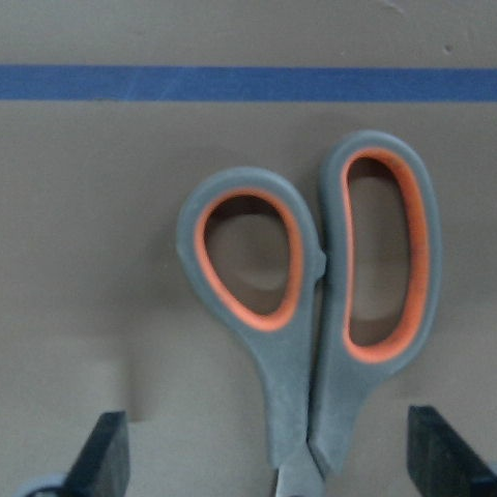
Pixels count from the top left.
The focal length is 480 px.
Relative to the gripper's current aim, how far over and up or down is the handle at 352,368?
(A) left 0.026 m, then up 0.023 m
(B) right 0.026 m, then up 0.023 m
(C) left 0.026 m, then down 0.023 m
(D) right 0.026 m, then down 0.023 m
B
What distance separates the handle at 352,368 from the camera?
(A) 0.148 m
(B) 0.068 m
A
